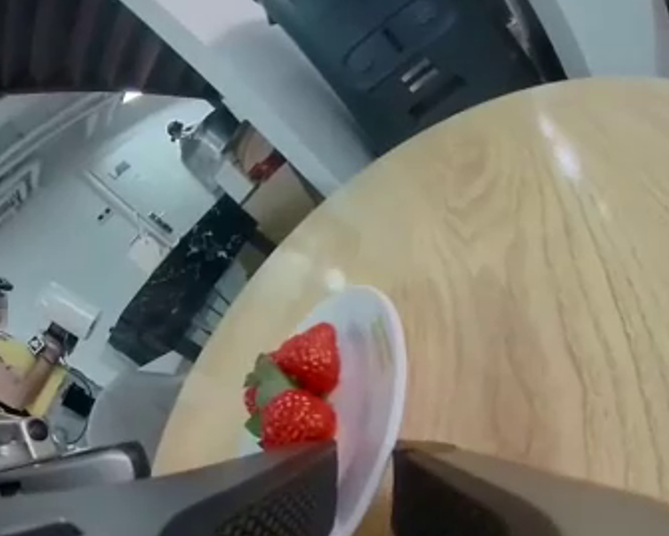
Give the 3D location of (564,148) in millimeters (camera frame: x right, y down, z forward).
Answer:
(144, -80, 155)

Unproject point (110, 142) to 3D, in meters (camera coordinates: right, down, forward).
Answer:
(-2.447, -1.391, 2.818)

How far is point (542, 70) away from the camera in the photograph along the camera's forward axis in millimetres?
723

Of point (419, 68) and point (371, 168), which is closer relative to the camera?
point (371, 168)

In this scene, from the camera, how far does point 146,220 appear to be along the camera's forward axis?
2.94 meters

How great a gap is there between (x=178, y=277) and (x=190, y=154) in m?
1.62

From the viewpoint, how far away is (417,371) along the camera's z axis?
13.1 cm

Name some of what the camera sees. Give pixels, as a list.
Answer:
- big black machine [393, 0]

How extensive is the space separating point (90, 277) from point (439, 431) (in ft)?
10.71

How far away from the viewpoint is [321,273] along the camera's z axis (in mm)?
285

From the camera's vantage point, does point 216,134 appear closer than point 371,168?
No

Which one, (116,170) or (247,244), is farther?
(116,170)

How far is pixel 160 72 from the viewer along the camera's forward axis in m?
1.98

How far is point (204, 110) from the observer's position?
3595mm

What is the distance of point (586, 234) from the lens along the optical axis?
0.360 feet

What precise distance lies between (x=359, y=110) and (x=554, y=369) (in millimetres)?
1015

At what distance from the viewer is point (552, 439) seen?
72mm

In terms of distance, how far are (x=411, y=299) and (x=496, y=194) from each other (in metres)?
0.09
